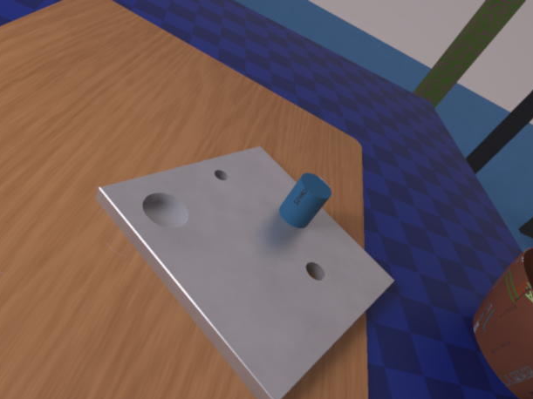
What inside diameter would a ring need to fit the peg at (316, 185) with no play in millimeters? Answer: 31
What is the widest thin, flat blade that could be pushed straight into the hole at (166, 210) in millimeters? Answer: 36
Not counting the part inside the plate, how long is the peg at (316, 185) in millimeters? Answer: 40
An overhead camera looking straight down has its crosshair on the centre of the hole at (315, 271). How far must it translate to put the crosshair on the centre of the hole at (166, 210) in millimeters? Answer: 132
